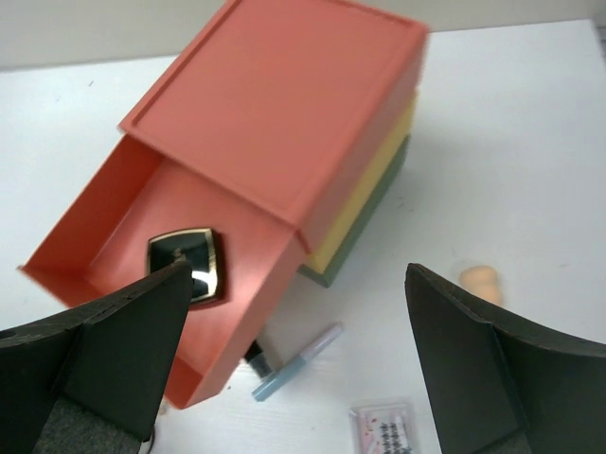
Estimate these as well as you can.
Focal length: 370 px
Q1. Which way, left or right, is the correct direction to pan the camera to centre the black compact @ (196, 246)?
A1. left

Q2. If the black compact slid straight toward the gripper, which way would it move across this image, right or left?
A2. right

